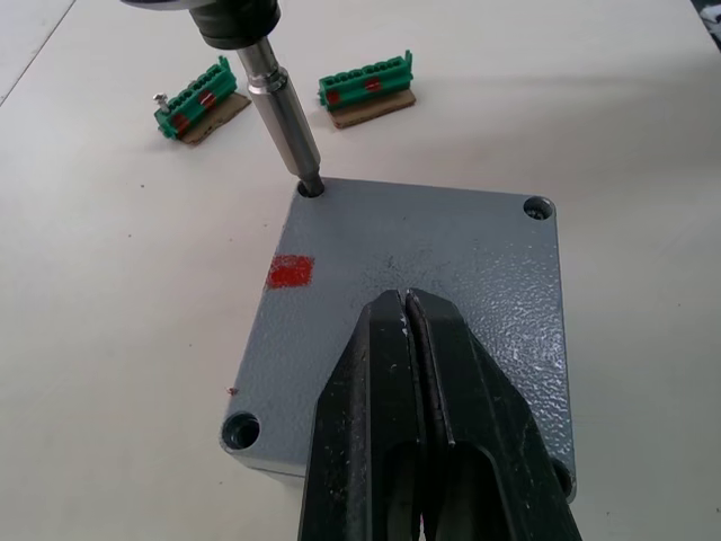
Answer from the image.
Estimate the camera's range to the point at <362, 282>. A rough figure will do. 4 in
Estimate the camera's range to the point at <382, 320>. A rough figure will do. 3 in
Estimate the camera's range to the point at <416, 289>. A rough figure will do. 4 in
